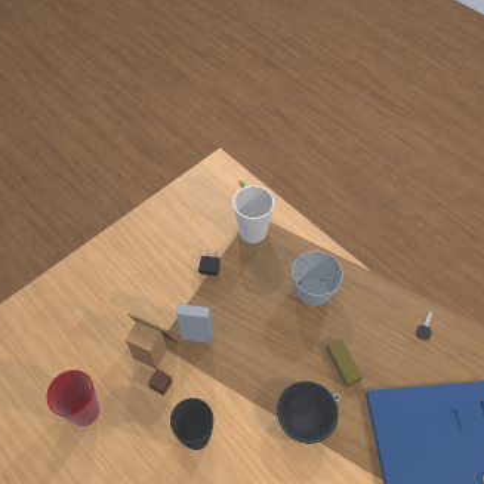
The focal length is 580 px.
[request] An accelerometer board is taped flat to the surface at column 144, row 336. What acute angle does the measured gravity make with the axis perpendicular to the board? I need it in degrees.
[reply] 0 degrees
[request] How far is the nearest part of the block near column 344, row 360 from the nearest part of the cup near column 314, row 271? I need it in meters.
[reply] 0.071 metres
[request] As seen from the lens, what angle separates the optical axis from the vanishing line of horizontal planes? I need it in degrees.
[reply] 58 degrees
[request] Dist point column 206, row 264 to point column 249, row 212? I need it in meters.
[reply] 0.142 metres
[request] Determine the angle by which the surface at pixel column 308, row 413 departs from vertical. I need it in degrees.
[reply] 90 degrees
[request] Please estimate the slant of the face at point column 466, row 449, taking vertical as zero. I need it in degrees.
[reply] 90 degrees
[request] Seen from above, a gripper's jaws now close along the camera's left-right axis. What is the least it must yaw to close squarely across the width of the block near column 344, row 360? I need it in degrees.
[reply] 22 degrees
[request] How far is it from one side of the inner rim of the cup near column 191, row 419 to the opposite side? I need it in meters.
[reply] 0.064 metres
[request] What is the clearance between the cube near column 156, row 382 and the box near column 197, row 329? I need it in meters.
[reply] 0.073 metres
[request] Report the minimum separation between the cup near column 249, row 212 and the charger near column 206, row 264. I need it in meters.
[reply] 0.059 metres
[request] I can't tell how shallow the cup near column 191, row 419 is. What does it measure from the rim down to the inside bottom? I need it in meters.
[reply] 0.099 metres
